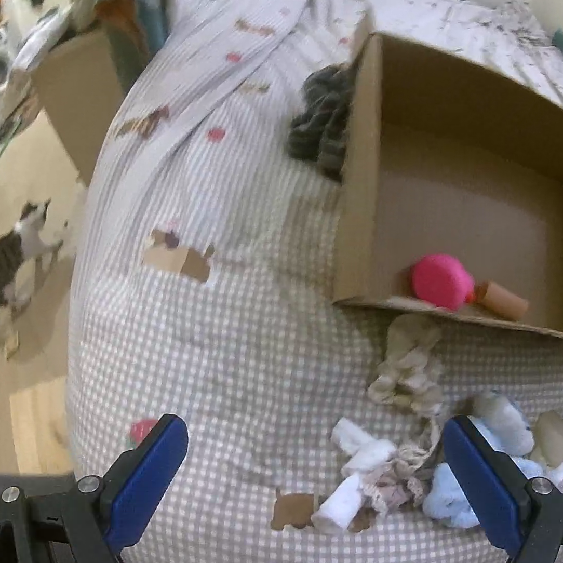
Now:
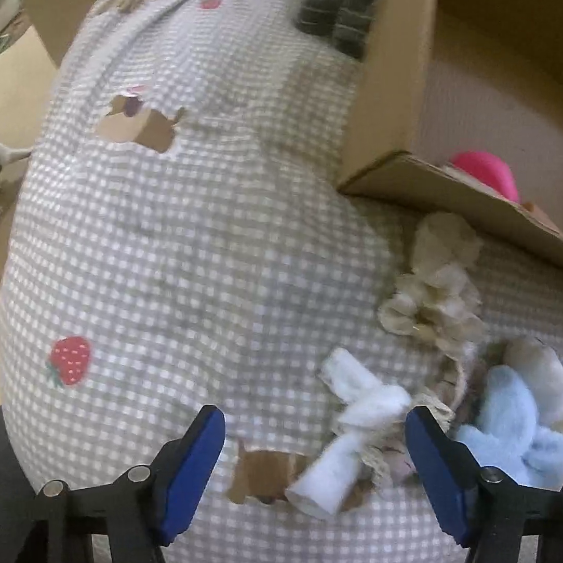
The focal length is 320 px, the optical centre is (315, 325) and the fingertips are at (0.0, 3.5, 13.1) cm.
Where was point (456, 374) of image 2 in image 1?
[431, 427]
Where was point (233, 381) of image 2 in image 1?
[271, 446]
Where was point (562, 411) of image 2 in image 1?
[527, 444]
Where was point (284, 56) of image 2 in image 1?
[283, 188]
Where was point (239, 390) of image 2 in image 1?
[275, 452]
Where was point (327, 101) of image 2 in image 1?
[319, 229]
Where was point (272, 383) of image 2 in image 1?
[298, 446]
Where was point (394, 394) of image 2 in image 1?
[384, 445]
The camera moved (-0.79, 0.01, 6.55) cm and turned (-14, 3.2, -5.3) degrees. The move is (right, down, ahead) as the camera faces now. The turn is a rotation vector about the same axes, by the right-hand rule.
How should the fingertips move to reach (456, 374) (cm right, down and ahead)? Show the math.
Match in image 1: (431, 427)
Lens distortion: large, but it has little effect on this depth
With the camera's turn undone = (431, 427) rotated by (14, -3.2, 5.3) degrees = (400, 353)
Shift in x = 400 − 456 = -56 px
Pixels from centre = 400 − 315 = 85 px
Depth = (focal length × move right − pixels from centre × move ahead) / shift = (320 × (-0.79) − 85 × 6.55) / (-56) = (-252.8 − 556.75) / (-56) = -809.55 / (-56) = 14.5 cm
Right of the camera ≈ 6.9 cm
Down from the camera ≈ 2.4 cm
From the fingertips = (right, down, depth) − fingertips = (6.9, 2.4, 14.5) − (0.0, 3.5, 13.1) = (6.9, -1.1, 1.4) cm
Is that point where the fingertips would close? no
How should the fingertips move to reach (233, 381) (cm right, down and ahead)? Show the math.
Match in image 1: (271, 446)
Lens distortion: too large to triangulate
Depth ≈ 13.9 cm
Right of the camera = (x − centre x) × depth / focal length = (233 − 315) × 13.9 / 320 = -3.6 cm
Down from the camera = (y − centre y) × depth / focal length = (381 − 325) × 13.9 / 320 = 2.4 cm
From the fingertips = (right, down, depth) − fingertips = (-3.6, 2.4, 13.9) − (0.0, 3.5, 13.1) = (-3.6, -1.1, 0.8) cm
Is that point where the fingertips would close? maybe
